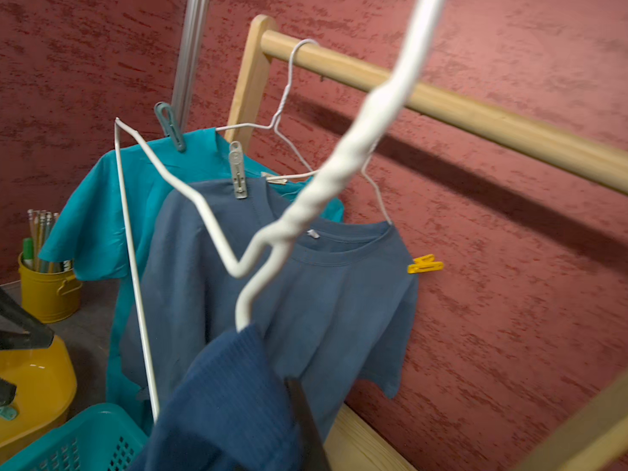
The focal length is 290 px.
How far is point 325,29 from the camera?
528mm

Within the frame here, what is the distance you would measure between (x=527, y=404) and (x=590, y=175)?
38.3 cm

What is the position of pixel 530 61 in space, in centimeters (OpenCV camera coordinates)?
(28.2, -21.5, 42.0)

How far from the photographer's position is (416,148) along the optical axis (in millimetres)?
498

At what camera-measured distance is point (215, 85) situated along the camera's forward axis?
675mm

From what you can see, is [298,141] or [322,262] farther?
[298,141]

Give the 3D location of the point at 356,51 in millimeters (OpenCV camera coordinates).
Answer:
(70, -297, 511)

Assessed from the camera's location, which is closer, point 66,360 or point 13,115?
point 66,360

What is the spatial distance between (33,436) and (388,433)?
60.7cm

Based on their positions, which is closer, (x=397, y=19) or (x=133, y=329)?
(x=133, y=329)

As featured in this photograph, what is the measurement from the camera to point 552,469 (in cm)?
32.1

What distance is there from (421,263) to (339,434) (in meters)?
0.36

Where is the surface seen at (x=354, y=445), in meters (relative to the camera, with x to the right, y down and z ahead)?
(0.074, 0.378, 0.572)

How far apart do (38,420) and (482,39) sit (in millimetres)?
820

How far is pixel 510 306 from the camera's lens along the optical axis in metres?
0.48

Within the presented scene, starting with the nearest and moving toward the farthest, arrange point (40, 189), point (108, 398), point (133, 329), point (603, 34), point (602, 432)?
1. point (602, 432)
2. point (133, 329)
3. point (603, 34)
4. point (108, 398)
5. point (40, 189)

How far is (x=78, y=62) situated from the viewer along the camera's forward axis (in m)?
0.51

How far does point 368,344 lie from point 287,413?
417mm

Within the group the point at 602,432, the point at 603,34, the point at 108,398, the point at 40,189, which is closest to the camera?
the point at 602,432

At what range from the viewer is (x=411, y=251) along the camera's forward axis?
1.751ft

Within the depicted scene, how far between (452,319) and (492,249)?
12.7 centimetres

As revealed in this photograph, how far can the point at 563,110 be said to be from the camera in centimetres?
41.6

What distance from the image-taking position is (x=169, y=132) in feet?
1.09
